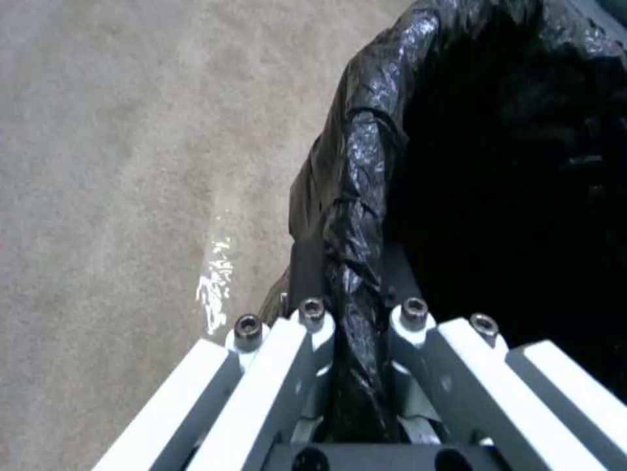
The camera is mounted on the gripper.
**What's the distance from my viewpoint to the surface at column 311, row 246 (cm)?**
About 11.6 cm.

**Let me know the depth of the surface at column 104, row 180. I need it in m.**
About 0.459 m.

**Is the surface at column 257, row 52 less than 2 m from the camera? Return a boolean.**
True

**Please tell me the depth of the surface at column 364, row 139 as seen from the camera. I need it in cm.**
About 10.9 cm.

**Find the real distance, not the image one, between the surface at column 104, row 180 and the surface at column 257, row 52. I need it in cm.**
About 44.1 cm.

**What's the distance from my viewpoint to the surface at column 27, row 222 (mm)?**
About 394 mm.

